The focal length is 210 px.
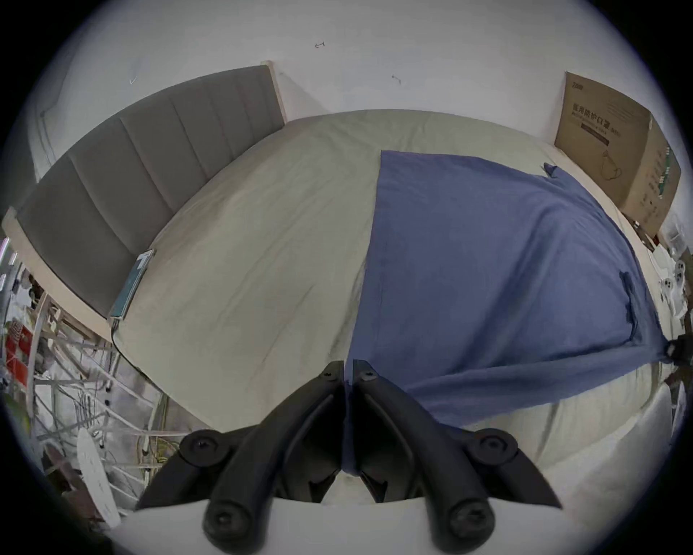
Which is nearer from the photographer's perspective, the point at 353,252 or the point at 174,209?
the point at 353,252

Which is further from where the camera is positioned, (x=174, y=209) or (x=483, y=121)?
(x=483, y=121)

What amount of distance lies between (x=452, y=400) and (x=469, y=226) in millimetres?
204

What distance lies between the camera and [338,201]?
0.953ft

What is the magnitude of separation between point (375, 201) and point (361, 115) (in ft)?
2.294

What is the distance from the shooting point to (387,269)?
0.673 ft

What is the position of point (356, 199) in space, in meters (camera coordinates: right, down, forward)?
(0.015, -0.115, 0.287)

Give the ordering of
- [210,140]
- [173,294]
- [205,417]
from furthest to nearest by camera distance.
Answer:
[210,140]
[173,294]
[205,417]

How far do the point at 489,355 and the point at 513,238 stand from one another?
0.536 ft

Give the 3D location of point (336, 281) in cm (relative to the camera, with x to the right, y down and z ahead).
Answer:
(-1.1, 0.3, 20.6)

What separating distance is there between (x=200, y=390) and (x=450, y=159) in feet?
1.793

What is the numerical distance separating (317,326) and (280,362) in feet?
0.153

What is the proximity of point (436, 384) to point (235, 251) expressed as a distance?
0.928 feet

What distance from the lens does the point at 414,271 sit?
7.80 inches

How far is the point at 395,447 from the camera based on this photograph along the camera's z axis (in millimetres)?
54

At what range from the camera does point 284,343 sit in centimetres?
17.3

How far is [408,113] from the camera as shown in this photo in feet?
2.185

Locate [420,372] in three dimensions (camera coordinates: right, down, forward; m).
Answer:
(0.057, 0.073, 0.143)

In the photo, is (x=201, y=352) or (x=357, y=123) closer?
(x=201, y=352)

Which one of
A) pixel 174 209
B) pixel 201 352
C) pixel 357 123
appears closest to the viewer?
pixel 201 352

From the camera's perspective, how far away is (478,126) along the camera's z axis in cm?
55.5

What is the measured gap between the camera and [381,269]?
0.677ft

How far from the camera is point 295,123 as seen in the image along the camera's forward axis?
0.774 m
